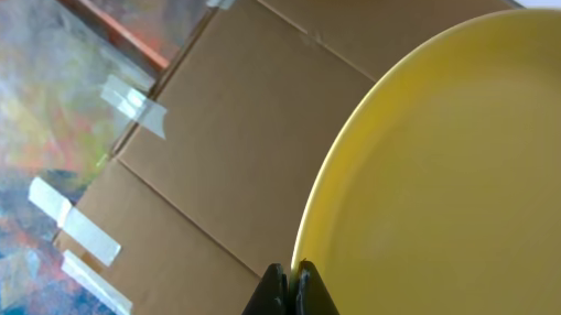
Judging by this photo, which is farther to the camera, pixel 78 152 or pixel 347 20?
pixel 78 152

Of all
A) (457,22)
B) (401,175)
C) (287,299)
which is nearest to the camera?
(287,299)

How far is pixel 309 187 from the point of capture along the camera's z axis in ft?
2.013

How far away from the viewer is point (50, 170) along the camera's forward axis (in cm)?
71.0

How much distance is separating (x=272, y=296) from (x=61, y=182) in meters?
0.760

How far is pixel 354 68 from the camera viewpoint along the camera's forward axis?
0.602m

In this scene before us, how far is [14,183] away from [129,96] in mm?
303

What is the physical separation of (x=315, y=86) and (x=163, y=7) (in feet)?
1.073

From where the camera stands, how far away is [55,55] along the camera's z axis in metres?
0.714

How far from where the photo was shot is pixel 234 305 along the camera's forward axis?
0.634 m

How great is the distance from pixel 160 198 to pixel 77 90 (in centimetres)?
27.4

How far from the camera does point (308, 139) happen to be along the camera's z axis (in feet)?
2.015

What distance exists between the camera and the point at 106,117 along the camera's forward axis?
0.691 m

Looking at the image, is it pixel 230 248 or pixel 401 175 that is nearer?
pixel 401 175

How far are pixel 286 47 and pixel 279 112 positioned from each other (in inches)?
4.45

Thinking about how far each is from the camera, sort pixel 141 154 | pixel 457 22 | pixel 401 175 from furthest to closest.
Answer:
1. pixel 141 154
2. pixel 457 22
3. pixel 401 175

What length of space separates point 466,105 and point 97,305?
2.490ft

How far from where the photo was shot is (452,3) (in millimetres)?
578

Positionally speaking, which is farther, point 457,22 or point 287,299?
point 457,22

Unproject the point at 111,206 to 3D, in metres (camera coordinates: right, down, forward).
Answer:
(-0.319, 0.093, 0.680)

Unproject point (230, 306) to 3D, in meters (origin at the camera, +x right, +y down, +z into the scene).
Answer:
(-0.088, 0.267, 0.635)

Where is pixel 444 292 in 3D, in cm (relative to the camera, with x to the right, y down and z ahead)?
(6.1, 5.0, 12.9)

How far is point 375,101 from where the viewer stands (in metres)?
0.118
